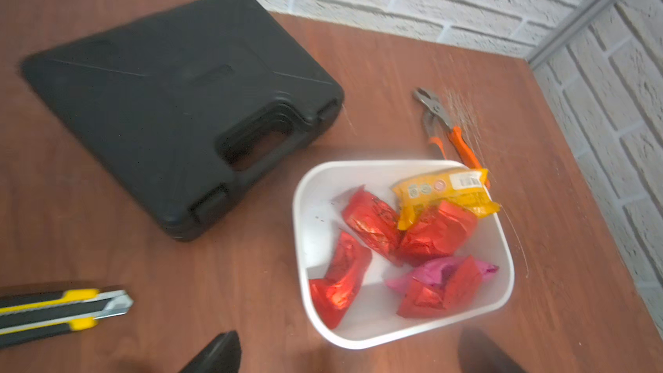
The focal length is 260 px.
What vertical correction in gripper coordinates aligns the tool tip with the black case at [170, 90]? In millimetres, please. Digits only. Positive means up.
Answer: 53
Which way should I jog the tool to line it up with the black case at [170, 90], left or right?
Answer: left
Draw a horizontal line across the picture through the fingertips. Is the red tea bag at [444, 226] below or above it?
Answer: above
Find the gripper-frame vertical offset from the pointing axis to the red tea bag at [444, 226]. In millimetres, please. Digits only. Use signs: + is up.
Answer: -80
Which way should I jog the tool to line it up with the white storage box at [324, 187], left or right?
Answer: left
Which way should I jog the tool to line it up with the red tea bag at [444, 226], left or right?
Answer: right
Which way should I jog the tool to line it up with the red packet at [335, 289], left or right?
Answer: left
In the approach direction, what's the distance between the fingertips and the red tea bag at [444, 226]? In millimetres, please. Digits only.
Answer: 182
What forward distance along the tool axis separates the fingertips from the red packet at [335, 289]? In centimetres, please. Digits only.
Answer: 12.5
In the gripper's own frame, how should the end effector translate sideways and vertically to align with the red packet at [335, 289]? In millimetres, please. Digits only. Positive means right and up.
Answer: [-17, -110]
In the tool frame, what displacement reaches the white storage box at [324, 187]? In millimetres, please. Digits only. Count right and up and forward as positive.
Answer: [-31, -43, 201]
